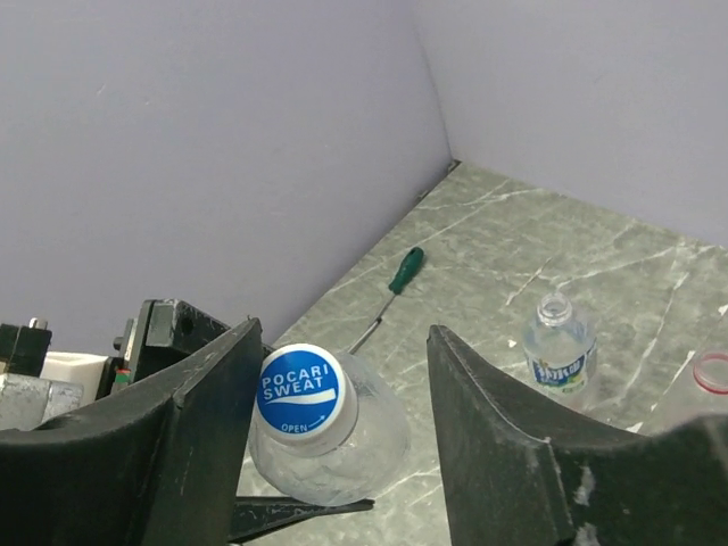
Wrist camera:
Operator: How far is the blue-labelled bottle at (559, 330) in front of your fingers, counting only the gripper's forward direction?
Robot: About 0.179 m along the axis.
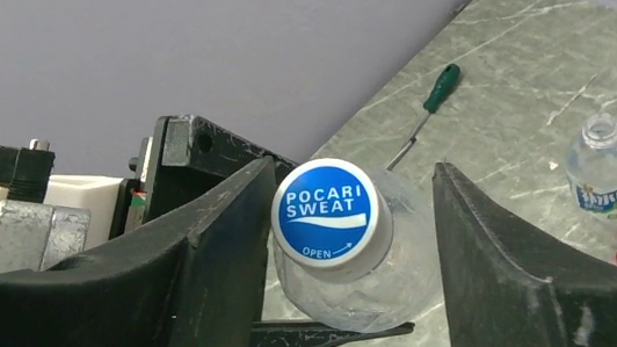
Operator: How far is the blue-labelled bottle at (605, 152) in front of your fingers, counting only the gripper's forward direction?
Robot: About 0.177 m along the axis.
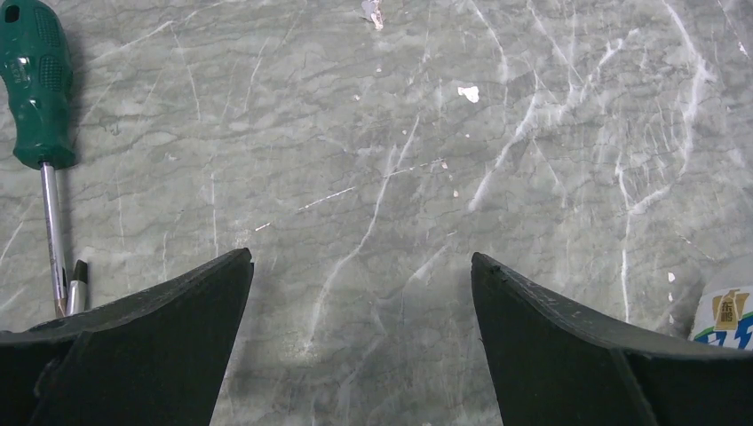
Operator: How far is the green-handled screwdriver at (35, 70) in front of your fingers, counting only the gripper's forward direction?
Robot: About 0.081 m along the axis.
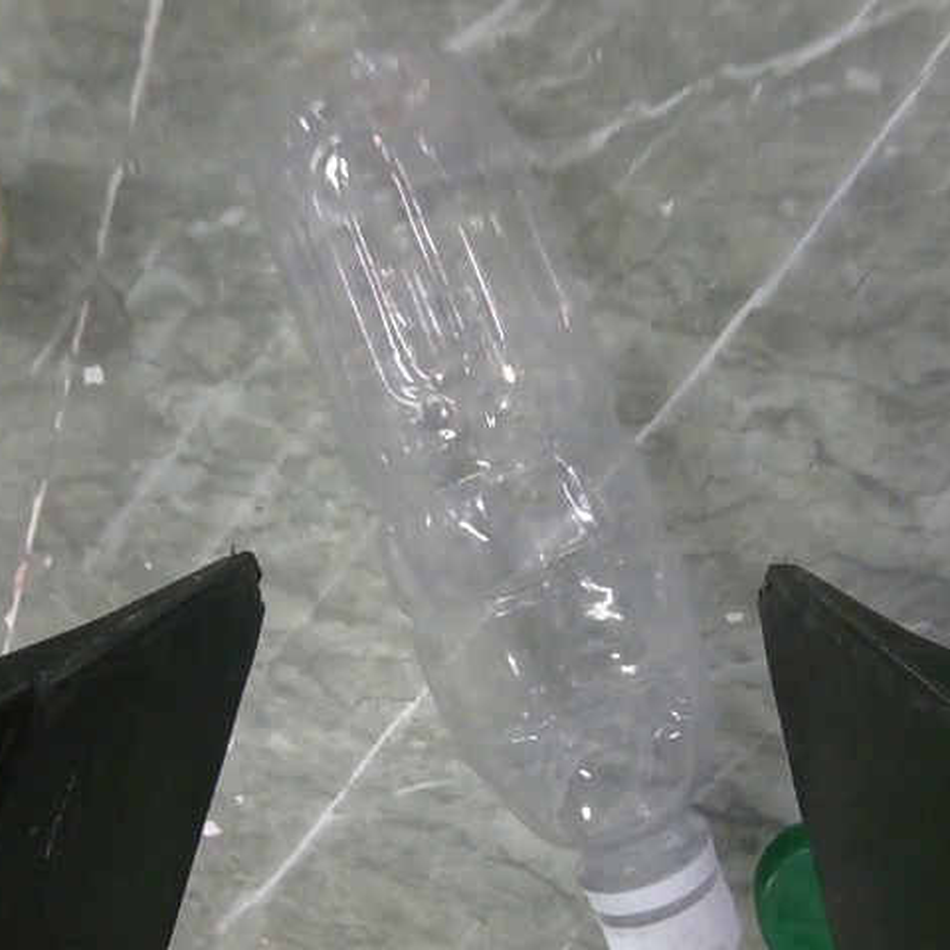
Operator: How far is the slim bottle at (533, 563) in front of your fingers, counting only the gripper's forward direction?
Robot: About 0.049 m along the axis.
